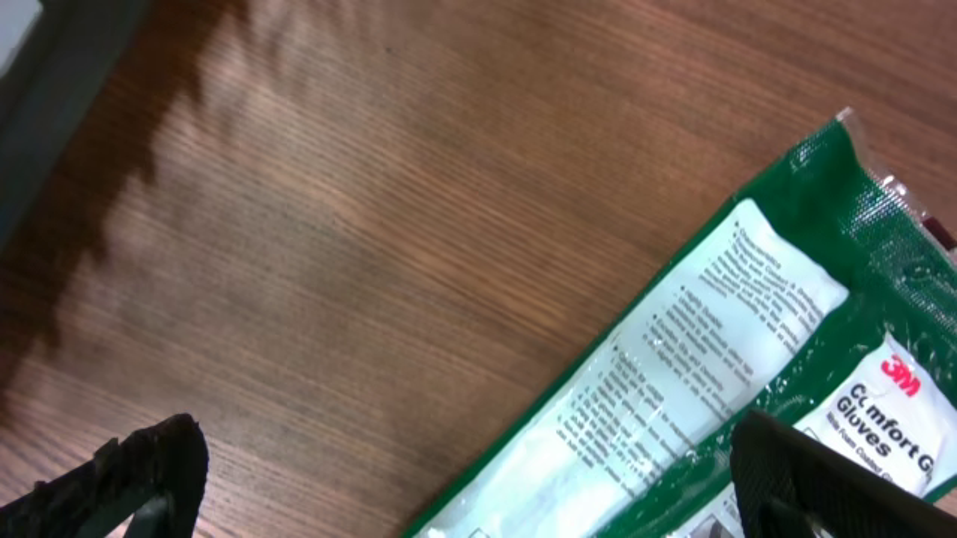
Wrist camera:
gripper lateral delta to the green package - 11.5cm to the right.
